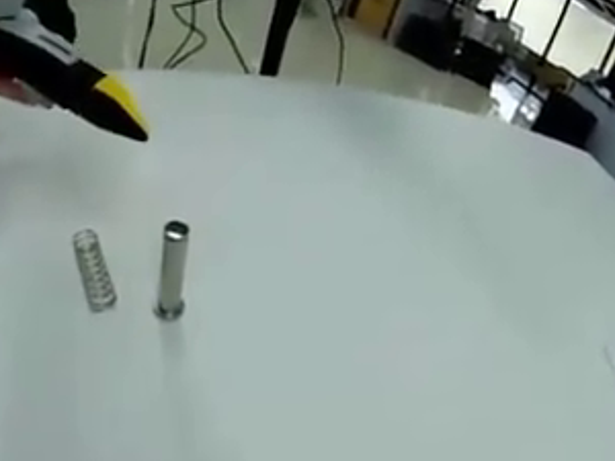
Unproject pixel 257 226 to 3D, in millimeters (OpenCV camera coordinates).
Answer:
(-34, -3, 300)

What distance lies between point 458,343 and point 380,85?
333.7 cm

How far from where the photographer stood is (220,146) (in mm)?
375

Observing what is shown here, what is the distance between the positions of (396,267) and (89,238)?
209 millimetres

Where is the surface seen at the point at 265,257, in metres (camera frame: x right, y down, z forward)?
(-0.027, 0.017, 0.278)

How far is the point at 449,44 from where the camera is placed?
171.61 inches

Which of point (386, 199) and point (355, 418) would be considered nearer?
point (355, 418)

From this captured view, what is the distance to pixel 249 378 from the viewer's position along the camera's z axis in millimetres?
205

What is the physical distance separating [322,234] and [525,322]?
178 mm

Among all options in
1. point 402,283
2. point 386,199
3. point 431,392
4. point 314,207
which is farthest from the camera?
point 386,199

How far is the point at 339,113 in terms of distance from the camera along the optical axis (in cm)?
51.0

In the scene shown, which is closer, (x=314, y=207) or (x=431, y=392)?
(x=431, y=392)

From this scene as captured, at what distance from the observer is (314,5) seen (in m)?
4.369

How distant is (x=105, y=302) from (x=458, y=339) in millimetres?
222

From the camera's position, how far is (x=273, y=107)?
0.473 m

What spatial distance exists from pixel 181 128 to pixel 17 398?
0.943ft

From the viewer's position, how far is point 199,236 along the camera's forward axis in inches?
10.88

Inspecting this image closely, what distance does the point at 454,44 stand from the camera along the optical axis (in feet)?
14.288

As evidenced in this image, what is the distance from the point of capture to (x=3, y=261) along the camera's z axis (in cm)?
21.2

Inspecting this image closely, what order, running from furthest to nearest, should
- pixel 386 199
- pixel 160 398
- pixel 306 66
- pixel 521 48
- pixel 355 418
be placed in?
pixel 521 48
pixel 306 66
pixel 386 199
pixel 355 418
pixel 160 398

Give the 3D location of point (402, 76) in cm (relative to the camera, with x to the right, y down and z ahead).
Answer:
(89.3, -139.8, 371.6)

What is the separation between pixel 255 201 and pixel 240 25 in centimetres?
347.4

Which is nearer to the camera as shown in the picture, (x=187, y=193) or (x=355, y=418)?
(x=355, y=418)
